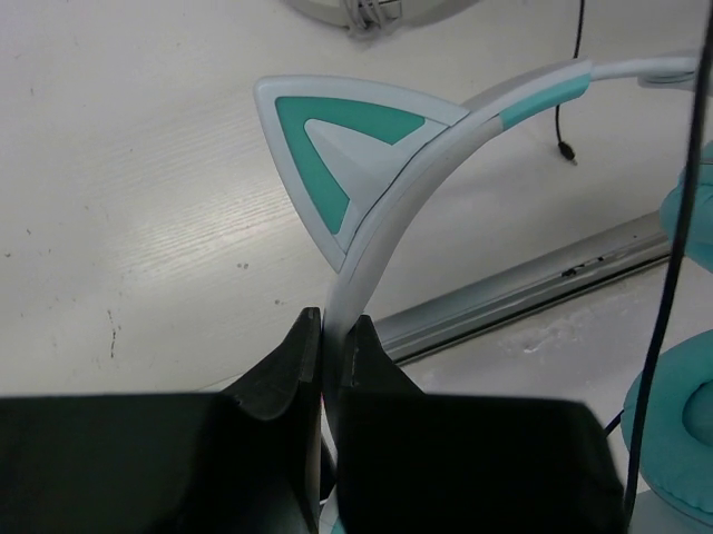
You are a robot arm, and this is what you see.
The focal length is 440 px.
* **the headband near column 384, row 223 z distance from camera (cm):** 11
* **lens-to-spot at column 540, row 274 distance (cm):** 37
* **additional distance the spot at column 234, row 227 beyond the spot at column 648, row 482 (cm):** 20
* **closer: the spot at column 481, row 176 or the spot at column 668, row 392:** spot at column 668, row 392
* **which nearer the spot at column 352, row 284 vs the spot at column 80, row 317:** spot at column 352, row 284
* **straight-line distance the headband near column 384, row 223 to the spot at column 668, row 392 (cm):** 14
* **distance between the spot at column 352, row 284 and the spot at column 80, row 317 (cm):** 33
